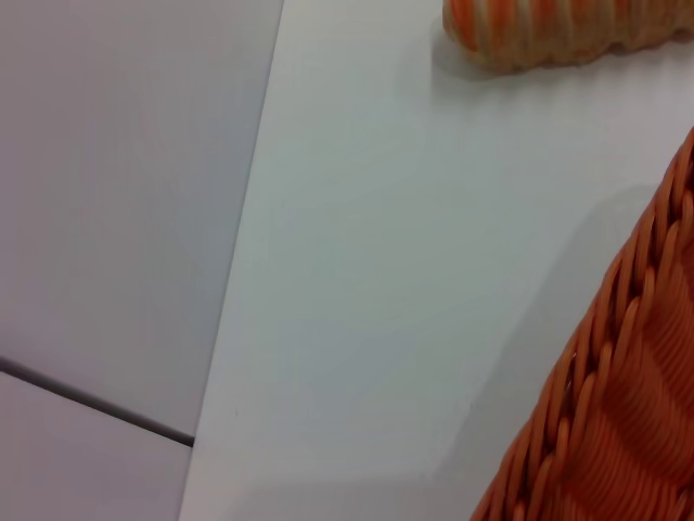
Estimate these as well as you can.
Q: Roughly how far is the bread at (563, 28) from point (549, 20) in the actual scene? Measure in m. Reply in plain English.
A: The straight-line distance between the bread at (563, 28) and point (549, 20) is 0.007 metres.
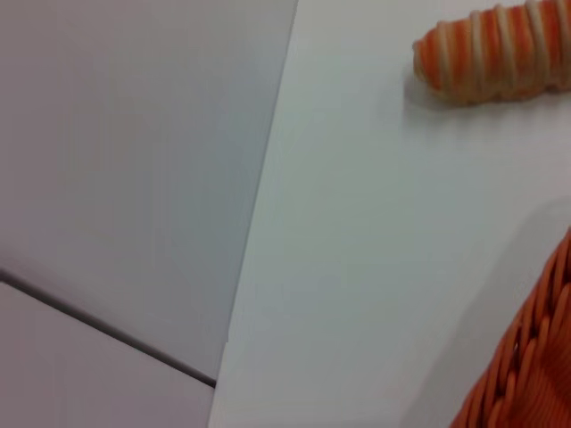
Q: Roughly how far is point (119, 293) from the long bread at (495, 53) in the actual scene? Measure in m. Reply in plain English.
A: The straight-line distance between point (119, 293) and the long bread at (495, 53) is 0.244 metres.
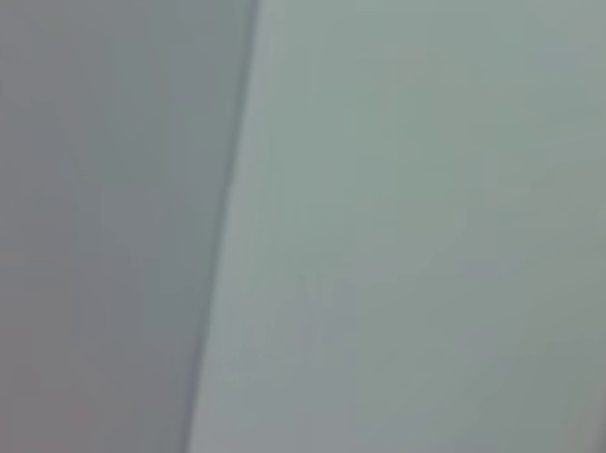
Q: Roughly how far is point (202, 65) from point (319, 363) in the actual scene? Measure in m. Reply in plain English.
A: The straight-line distance between point (202, 65) and point (319, 363) is 0.083 metres.
